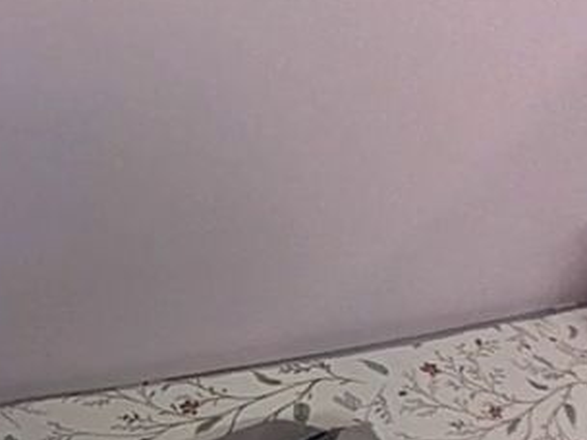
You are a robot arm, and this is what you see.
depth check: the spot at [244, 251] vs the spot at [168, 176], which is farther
The spot at [244, 251]
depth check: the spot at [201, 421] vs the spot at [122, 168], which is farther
The spot at [201, 421]
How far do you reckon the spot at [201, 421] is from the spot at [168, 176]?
Around 204 mm
